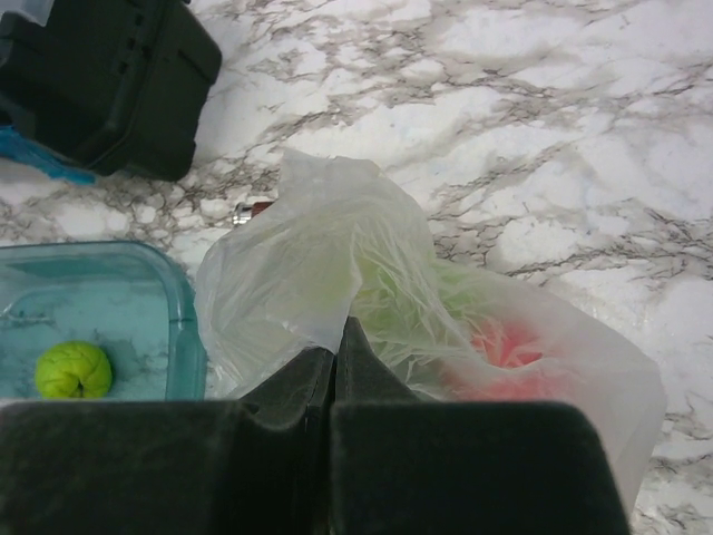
The point at <264, 39> — depth in meters?
=> 0.512
What's the distance from my viewpoint to the point at <612, 299> in meters?
=> 0.362
How far away from the viewer does the point at <509, 55> sit in meters?
=> 0.426
Give me the range from the camera to the point at <339, 332>. Use meters.
=> 0.128
Work out how far the point at <261, 37> is from the point at <339, 332>. Use meters.
=> 0.498
How long would a straight line from the point at <264, 39> to the point at <509, 55> be in meters?
=> 0.280
